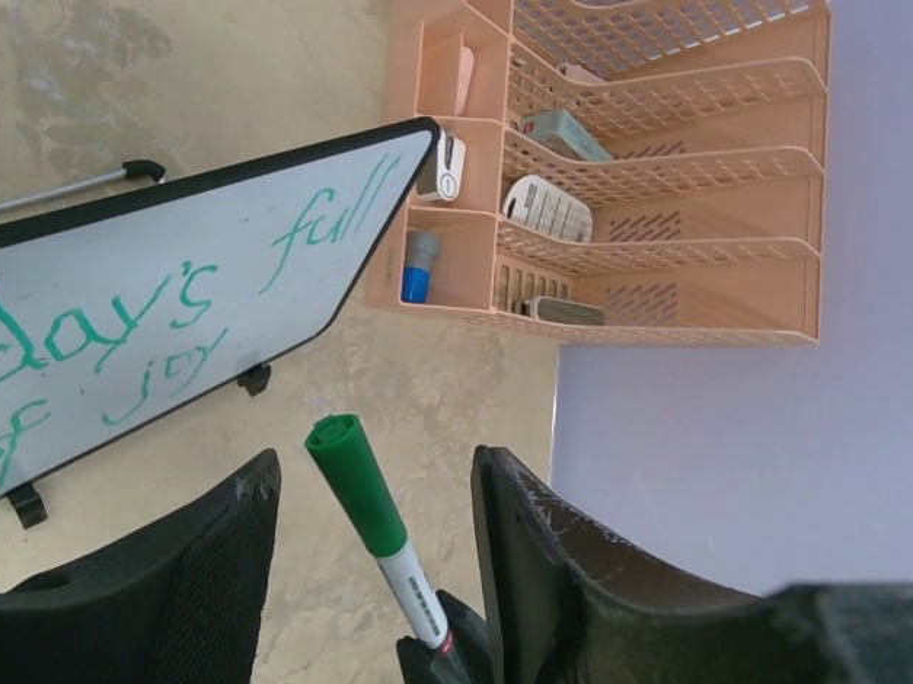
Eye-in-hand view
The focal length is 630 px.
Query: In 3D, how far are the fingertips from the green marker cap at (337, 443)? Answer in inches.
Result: 1 inch.
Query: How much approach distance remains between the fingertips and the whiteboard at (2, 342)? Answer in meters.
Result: 0.08 meters.
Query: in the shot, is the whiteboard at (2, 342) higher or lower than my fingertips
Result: The whiteboard at (2, 342) is higher in the shot.
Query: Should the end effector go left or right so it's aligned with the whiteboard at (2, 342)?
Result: Left.
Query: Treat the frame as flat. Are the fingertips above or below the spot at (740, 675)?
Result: In the frame, the fingertips are above the spot at (740, 675).
